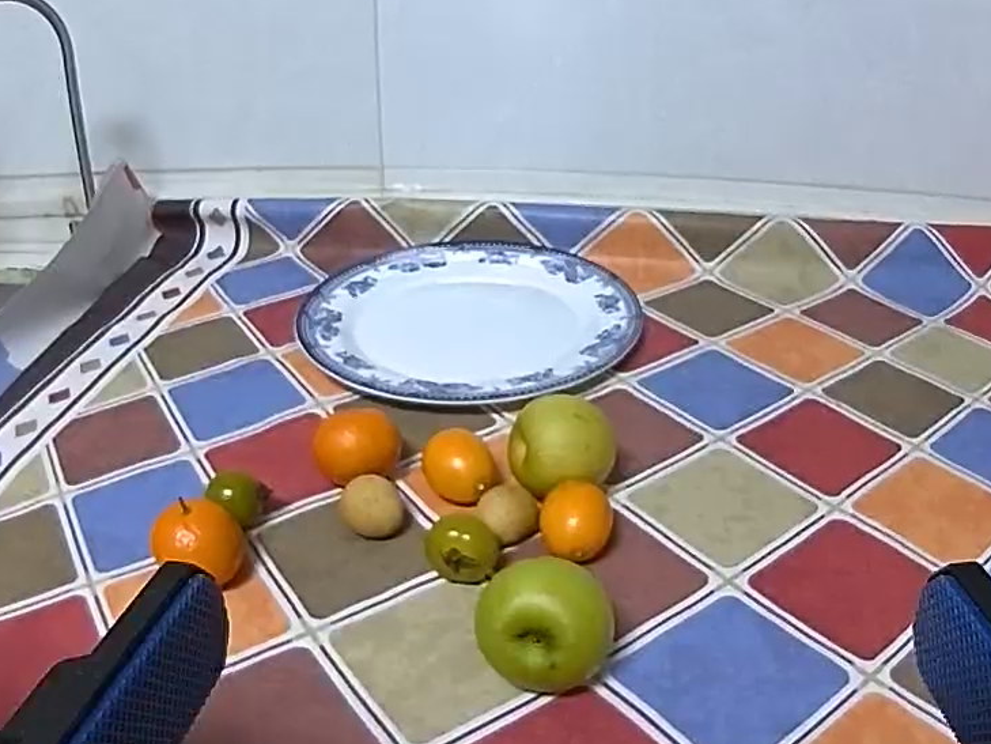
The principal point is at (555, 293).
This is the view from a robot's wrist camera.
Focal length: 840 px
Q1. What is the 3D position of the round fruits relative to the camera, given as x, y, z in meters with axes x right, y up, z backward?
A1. (-0.008, -0.102, -0.269)

